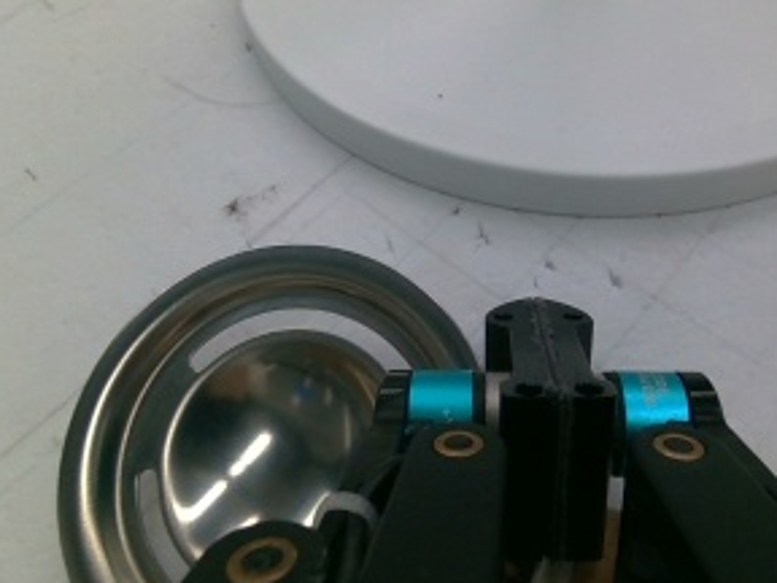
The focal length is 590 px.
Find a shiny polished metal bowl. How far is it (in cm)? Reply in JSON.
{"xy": [222, 433], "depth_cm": 9.5}
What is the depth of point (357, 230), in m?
0.13
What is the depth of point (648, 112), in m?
0.13
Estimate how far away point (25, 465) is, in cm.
11.0
